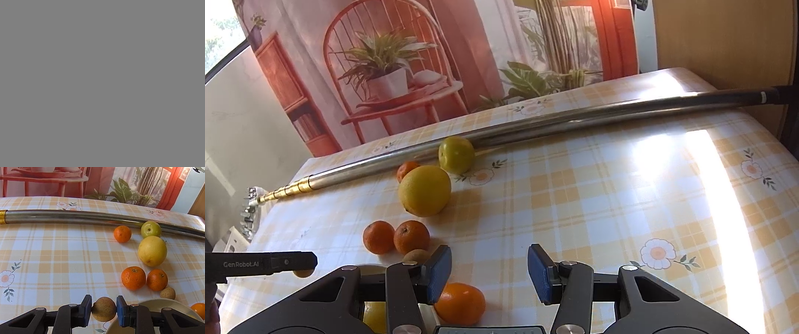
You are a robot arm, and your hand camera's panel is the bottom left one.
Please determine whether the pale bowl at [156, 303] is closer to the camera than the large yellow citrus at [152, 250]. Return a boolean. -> true
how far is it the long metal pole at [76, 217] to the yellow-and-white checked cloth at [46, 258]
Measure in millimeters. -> 112
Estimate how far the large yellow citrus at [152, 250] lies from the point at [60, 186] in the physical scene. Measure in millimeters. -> 586
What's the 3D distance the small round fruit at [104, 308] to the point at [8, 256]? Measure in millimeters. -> 198
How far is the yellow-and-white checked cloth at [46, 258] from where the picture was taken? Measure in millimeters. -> 241
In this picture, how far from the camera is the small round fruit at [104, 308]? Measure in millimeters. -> 125
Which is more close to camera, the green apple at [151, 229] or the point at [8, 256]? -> point at [8, 256]
